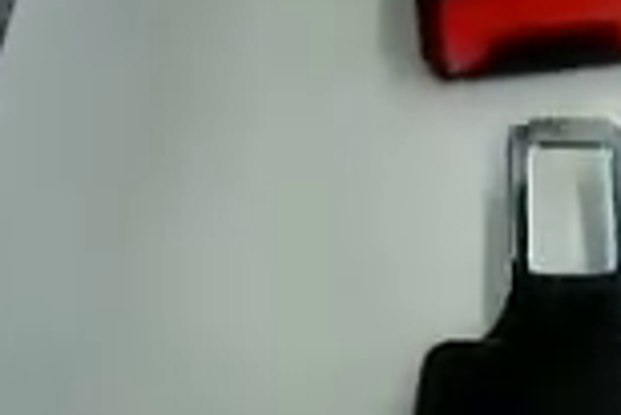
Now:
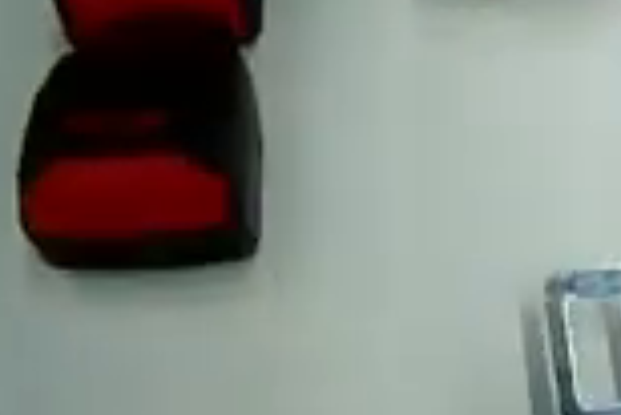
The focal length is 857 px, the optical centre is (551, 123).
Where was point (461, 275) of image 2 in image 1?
out of view
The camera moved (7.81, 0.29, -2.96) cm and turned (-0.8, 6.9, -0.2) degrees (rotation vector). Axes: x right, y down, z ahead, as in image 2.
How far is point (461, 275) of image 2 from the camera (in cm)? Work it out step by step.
In image 1: out of view, so can't triangulate
Depth by eye ~ 18.2 cm
